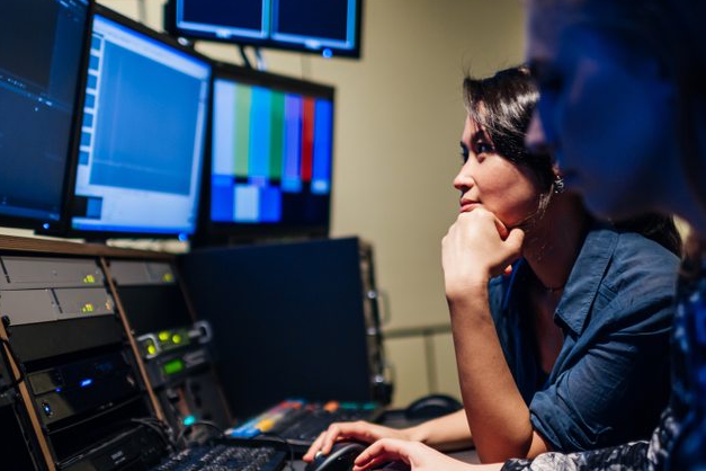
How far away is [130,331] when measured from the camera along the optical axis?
144cm

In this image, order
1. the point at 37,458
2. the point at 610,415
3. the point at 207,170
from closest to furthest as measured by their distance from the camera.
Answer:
1. the point at 37,458
2. the point at 610,415
3. the point at 207,170

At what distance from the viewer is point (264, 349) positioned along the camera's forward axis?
188cm

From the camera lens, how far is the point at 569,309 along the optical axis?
132cm

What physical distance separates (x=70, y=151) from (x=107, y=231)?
0.24 metres

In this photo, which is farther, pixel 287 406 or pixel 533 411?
pixel 287 406

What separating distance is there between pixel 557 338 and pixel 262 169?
3.27 feet

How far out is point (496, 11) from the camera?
3209 mm

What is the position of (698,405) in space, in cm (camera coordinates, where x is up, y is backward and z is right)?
(-16, -75, 32)

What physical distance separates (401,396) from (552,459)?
2061mm

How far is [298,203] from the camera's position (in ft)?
7.79

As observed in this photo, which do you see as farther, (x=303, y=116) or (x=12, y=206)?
(x=303, y=116)

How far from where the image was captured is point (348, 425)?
4.53 feet

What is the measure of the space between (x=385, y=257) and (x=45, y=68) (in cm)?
191

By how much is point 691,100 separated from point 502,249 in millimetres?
799

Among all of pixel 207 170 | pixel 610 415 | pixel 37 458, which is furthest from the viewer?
pixel 207 170

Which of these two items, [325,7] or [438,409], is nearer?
[438,409]

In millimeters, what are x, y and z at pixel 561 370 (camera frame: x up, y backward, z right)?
(-223, -1327, 343)

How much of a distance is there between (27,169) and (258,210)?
0.95 meters

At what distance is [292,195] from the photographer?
234cm

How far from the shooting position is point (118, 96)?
63.9 inches

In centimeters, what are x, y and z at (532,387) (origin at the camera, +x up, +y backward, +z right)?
(-30, -156, 35)

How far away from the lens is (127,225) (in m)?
1.72
